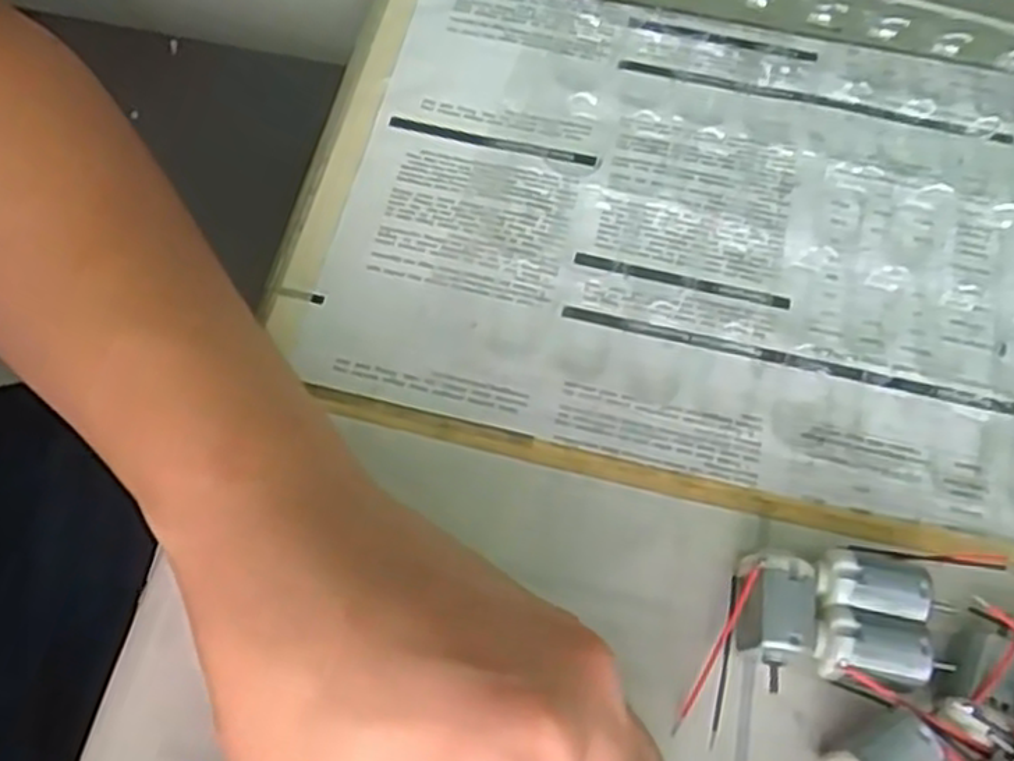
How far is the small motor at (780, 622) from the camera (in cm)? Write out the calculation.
Endpoints: (778, 553), (772, 692)
Physical size: about 3.6 cm
Apparent size = sqrt((778 - 772)^2 + (692 - 553)^2) = 139 px
Focal length: about 970 px
Depth = focal length * physical size / apparent size = 970 * 3.6 / 139 = 25.1 cm
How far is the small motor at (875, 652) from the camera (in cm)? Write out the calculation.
Endpoints: (817, 640), (934, 658)
Physical size: about 3.0 cm
Apparent size = sqrt((934 - 817)^2 + (658 - 640)^2) = 118 px
Depth = focal length * physical size / apparent size = 970 * 3.0 / 118 = 24.7 cm
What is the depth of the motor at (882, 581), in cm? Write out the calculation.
Endpoints: (818, 575), (933, 594)
Physical size: about 3.1 cm
Apparent size = sqrt((933 - 818)^2 + (594 - 575)^2) = 117 px
Depth = focal length * physical size / apparent size = 970 * 3.1 / 117 = 25.7 cm
